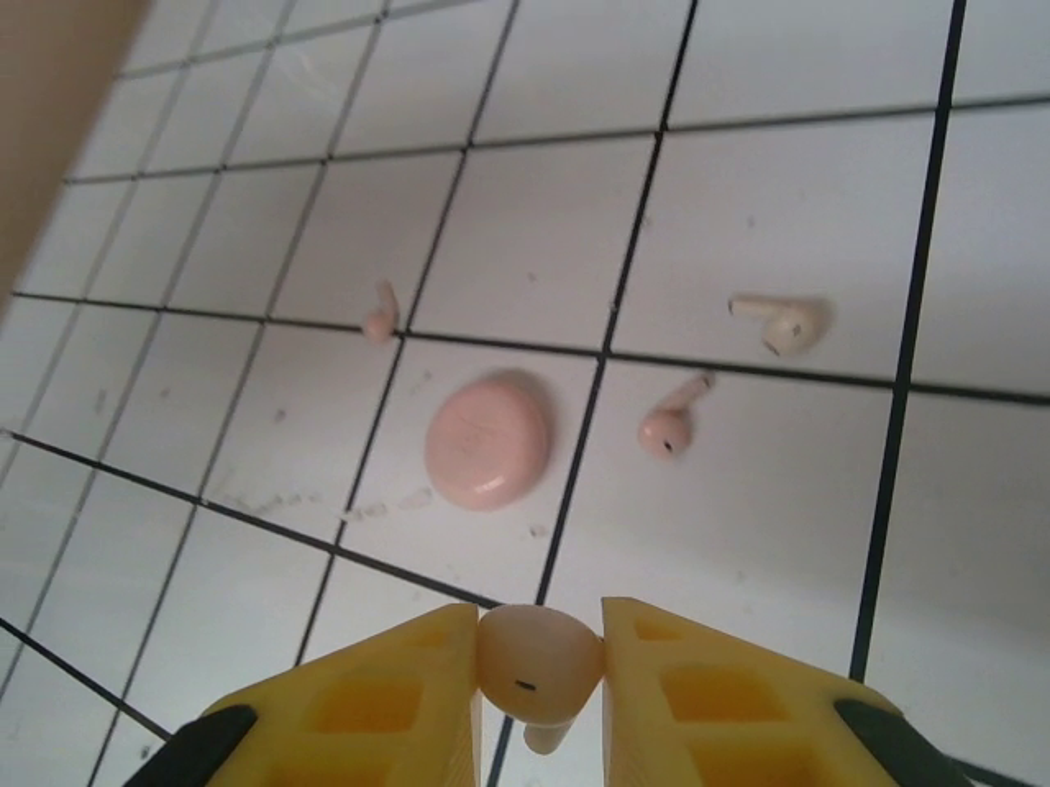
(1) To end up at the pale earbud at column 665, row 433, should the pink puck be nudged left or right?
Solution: right
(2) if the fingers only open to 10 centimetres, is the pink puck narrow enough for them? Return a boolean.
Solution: true
